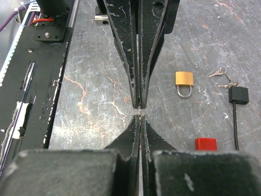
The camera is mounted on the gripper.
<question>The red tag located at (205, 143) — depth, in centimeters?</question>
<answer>28.9</answer>
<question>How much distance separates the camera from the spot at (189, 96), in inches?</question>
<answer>13.8</answer>
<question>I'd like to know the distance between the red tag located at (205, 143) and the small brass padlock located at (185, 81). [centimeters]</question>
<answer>12.8</answer>
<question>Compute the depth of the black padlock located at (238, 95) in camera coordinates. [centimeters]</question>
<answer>32.8</answer>
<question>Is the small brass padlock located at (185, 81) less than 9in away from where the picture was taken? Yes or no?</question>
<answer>no</answer>
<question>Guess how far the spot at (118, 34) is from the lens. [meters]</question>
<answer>0.128</answer>
